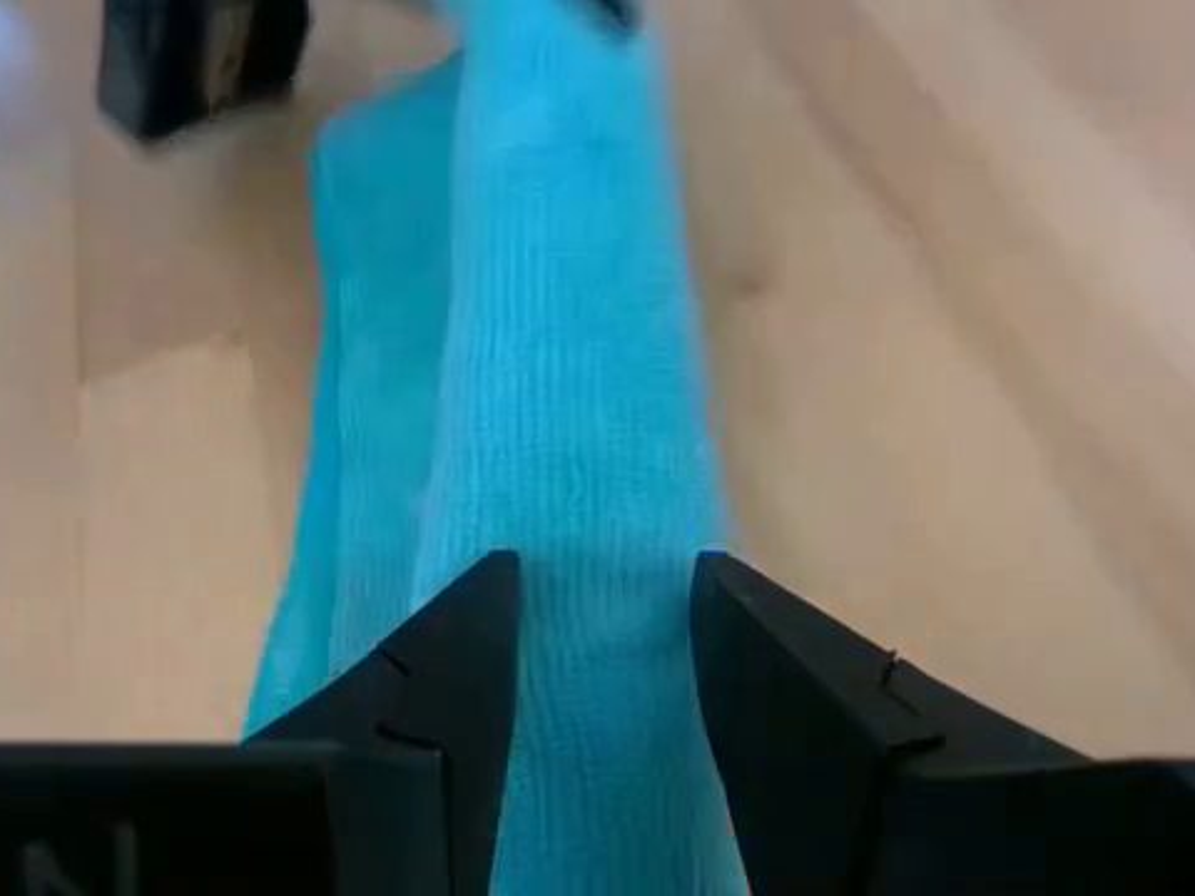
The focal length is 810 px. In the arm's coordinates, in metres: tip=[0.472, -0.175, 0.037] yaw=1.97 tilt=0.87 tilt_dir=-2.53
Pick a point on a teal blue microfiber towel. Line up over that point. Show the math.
Teal blue microfiber towel: at (509, 414)
Spot straight below the gripper: (612, 601)
Gap right in the picture ≈ -0.014 m
Gap up in the picture ≈ 0.030 m
Picture right, in the arm's axes = (cos(yaw), sin(yaw)) = (cos(1.97), sin(1.97)) = (-0.389, 0.921)
Picture up, in the arm's axes = (-sin(yaw), cos(yaw)) = (-0.921, -0.389)
Move = gap right × picture right + gap up × picture up = -0.014 × (-0.389, 0.921) + 0.030 × (-0.921, -0.389) = (-0.022, -0.025) m
New position = tip + move = (0.472, -0.175) + (-0.022, -0.025) = (0.450, -0.200) m
Distance to move = √((-0.022)² + (-0.025)²) = 0.033 m
Lined up before moving (within 0.02 m)? 0.033 ≥ 0.02, so no
